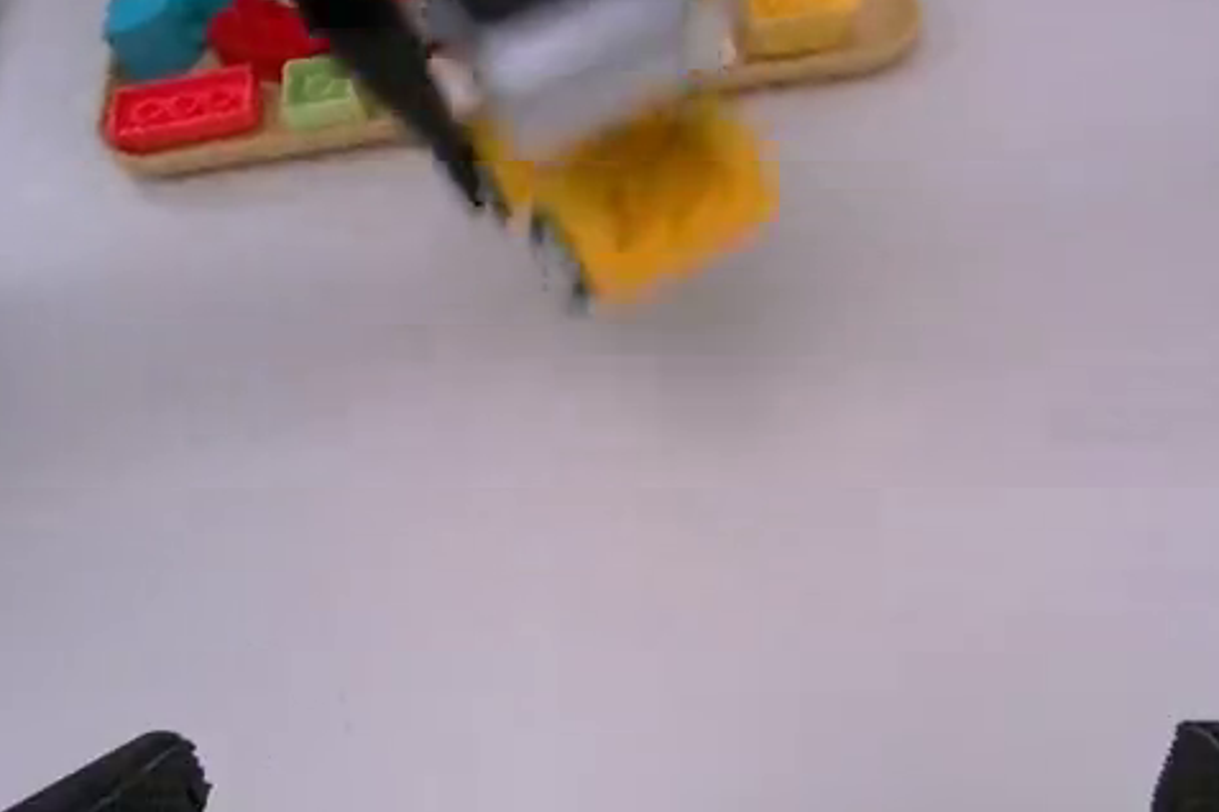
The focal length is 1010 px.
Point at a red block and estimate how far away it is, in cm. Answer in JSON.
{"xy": [182, 111], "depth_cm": 44.8}
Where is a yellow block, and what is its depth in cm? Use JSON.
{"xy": [801, 14], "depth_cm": 44.0}
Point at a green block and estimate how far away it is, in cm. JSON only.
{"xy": [323, 90], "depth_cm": 43.7}
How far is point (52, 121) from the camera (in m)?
0.47
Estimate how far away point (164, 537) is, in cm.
35.6
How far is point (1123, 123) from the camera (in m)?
0.43
